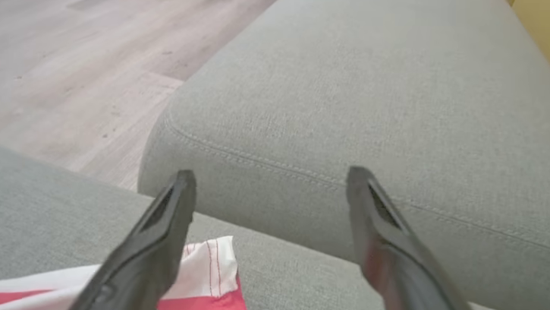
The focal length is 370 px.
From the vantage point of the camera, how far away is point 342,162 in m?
0.38

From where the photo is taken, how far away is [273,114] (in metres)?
0.41

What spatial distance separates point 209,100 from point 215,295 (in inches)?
10.56

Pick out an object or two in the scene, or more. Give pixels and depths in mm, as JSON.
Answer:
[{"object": "pale wooden floor", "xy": [7, 37], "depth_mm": 1230}]

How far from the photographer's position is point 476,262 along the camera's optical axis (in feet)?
1.16

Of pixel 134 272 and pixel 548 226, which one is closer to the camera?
pixel 134 272

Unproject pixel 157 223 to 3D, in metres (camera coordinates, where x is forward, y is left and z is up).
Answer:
(0.089, 0.028, -0.016)

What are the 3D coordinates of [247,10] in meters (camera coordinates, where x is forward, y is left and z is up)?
(1.667, 0.123, 0.651)

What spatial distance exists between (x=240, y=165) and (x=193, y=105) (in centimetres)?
9.8

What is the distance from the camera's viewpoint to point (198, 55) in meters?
1.28

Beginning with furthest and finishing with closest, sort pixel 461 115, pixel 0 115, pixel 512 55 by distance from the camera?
pixel 0 115, pixel 512 55, pixel 461 115

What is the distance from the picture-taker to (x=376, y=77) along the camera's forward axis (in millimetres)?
477

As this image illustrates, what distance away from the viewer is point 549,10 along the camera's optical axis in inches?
33.39

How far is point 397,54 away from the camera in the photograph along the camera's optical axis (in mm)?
537

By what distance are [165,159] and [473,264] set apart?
327mm

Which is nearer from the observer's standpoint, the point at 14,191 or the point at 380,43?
the point at 14,191

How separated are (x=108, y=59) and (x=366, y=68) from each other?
0.98 m

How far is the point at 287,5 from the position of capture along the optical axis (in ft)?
2.30
